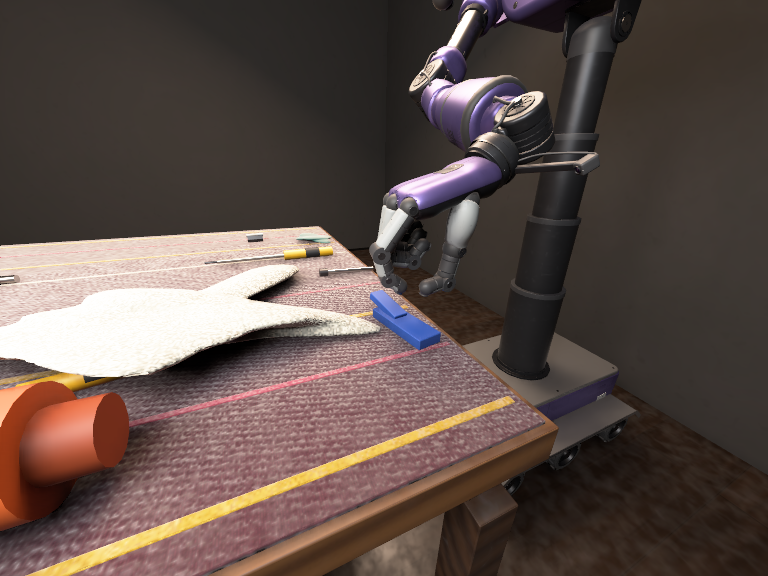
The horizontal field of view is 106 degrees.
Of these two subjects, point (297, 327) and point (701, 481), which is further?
point (701, 481)

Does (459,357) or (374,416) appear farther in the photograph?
(459,357)

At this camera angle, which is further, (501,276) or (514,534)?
(501,276)

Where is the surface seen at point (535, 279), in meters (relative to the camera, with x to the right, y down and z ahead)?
(0.487, -0.027, 0.936)

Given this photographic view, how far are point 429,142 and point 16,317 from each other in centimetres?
268.1

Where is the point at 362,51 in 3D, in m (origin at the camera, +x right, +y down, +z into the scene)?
(-0.218, -2.398, 2.950)

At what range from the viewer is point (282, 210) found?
10.459 feet

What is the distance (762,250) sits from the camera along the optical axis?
3.157ft

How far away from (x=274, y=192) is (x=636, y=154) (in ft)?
9.648

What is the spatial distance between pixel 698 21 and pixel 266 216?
3.190 m

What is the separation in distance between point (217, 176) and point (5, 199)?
1542 mm

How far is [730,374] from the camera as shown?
107.1 cm

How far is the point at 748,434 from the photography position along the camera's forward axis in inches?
41.36

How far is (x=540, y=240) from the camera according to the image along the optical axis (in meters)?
0.892

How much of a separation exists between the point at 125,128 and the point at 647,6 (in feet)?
11.433

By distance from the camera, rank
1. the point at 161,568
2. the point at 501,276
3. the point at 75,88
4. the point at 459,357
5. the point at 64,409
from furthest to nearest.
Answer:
the point at 75,88 > the point at 501,276 > the point at 459,357 > the point at 64,409 > the point at 161,568

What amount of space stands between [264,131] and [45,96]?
1.549m

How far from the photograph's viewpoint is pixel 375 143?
3.328 m

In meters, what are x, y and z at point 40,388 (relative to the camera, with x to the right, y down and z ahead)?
(-0.272, 0.080, 0.230)

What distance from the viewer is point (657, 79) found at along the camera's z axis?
3.741ft

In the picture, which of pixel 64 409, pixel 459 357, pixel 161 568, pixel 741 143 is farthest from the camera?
pixel 741 143

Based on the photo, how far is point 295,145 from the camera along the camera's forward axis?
9.883ft

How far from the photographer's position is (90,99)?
231.9 cm
